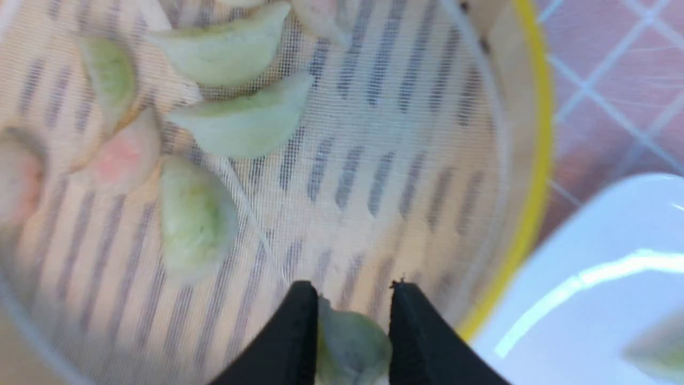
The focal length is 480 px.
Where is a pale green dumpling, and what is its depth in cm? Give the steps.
Location: (219, 55)
Opposite edges: (219, 25), (234, 86)
Size in pixels = √((234 - 219)² + (86 - 25)²) = 63 px
Actual size ≈ 2.5 cm
Depth = focal length × actual size / size in pixels = 480 × 2.5 / 63 = 19.0 cm
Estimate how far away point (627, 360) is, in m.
0.228
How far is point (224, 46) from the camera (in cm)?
20.1
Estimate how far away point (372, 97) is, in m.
0.219
